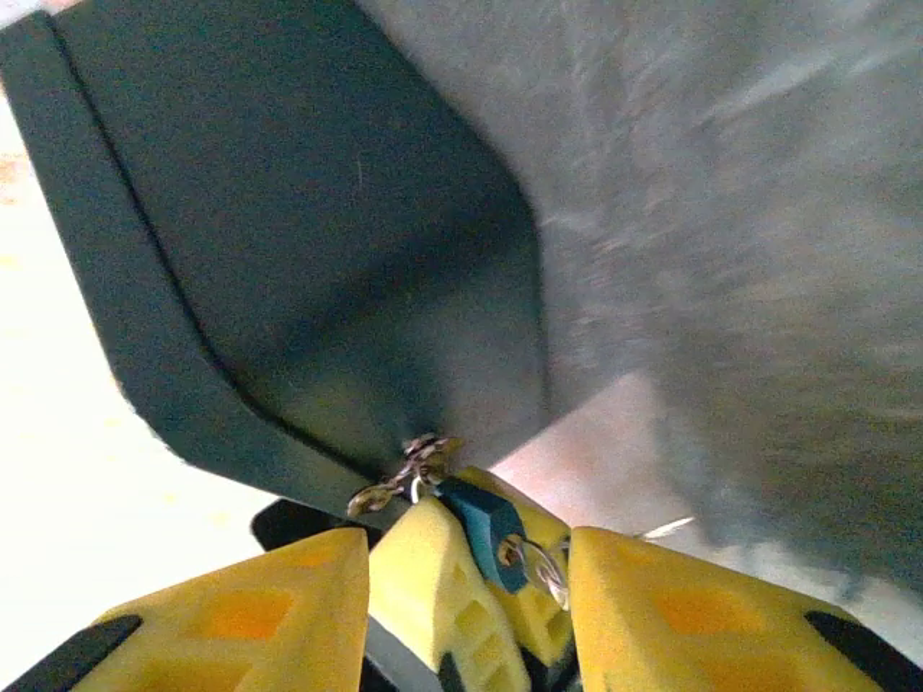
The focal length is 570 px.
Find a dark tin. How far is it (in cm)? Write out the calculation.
Location: (319, 245)
Edge pixels: (87, 303), (489, 148)
Size in the image = √((489 − 87)² + (303 − 148)²) = 431 px
Physical size ≈ 7.2 cm
Distance = focal length × physical size ÷ size in the image = 570 × 7.2 ÷ 431 = 9.5 cm
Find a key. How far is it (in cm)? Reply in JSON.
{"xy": [407, 470], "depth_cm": 15.8}
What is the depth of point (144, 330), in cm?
8.8
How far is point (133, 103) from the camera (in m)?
0.106
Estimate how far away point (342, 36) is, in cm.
10.9
